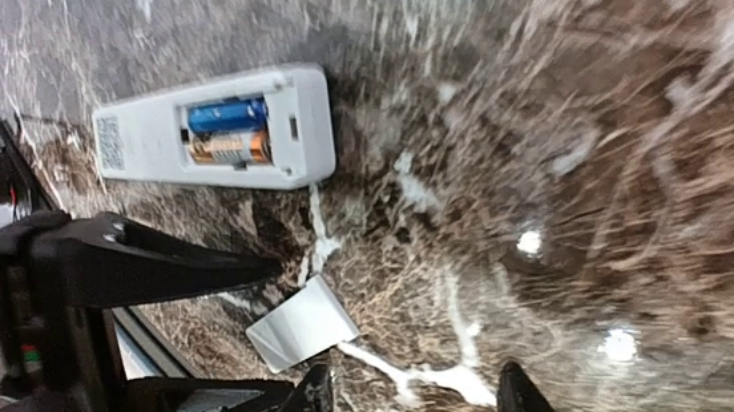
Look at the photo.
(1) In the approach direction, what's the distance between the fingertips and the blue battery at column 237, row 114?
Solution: Roughly 2.6 in ahead of the tips.
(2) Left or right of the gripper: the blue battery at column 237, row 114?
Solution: Left, that's it.
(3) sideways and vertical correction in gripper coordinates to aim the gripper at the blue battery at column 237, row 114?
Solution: The gripper should go 2.2 in left and 1.5 in up.
